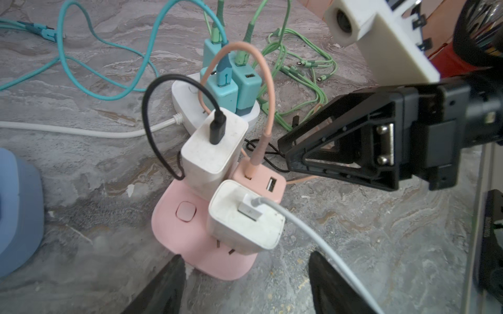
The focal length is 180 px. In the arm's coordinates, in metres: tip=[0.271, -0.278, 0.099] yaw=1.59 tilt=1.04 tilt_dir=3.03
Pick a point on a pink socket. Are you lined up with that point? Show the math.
Pink socket: at (174, 231)
Spot straight below the gripper: (228, 269)
Error right in the image ≈ -0.048 m
Error up in the image ≈ 0.026 m
Image right, in the arm's axes = (cos(yaw), sin(yaw)) = (cos(1.59), sin(1.59)) = (-0.019, 1.000)
Image up, in the arm's axes = (-sin(yaw), cos(yaw)) = (-1.000, -0.019)
Move = error right × image right + error up × image up = -0.048 × (-0.019, 1.000) + 0.026 × (-1.000, -0.019) = (-0.025, -0.048) m
Target = tip + move = (0.271, -0.278) + (-0.025, -0.048) = (0.246, -0.326) m
Length of the move = √((-0.025)² + (-0.048)²) = 0.054 m
Lined up (within 0.02 m)? 0.054 ≥ 0.02, so no
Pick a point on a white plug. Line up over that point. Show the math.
White plug: at (245, 228)
Spot straight below the gripper: (228, 269)
Error right in the image ≈ 0.000 m
Error up in the image ≈ 0.017 m
Image right, in the arm's axes = (cos(yaw), sin(yaw)) = (cos(1.59), sin(1.59)) = (-0.019, 1.000)
Image up, in the arm's axes = (-sin(yaw), cos(yaw)) = (-1.000, -0.019)
Move = error right × image right + error up × image up = 0.000 × (-0.019, 1.000) + 0.017 × (-1.000, -0.019) = (-0.017, 0.000) m
Target = tip + move = (0.271, -0.278) + (-0.017, 0.000) = (0.254, -0.278) m
Length of the move = √((-0.017)² + 0.000²) = 0.017 m
Lined up before the move (within 0.02 m)? 0.017 < 0.02, so yes
